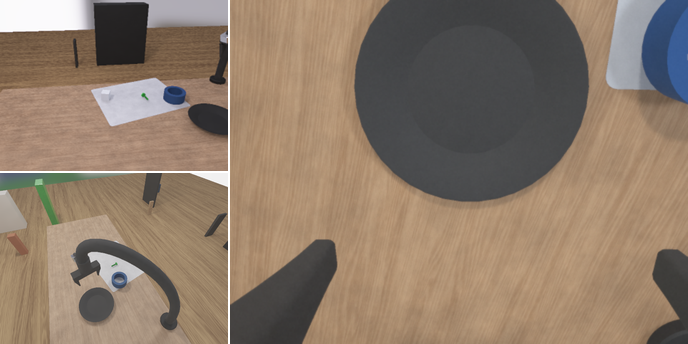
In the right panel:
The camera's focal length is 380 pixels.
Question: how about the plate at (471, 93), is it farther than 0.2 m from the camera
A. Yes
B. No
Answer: A

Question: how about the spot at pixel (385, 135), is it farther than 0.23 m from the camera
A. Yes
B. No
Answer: A

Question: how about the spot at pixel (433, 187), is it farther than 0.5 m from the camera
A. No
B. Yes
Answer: A

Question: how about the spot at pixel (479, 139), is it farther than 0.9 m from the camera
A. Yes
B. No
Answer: B

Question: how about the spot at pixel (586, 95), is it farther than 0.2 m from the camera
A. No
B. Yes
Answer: B

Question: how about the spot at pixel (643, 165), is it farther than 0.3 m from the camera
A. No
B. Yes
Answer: B

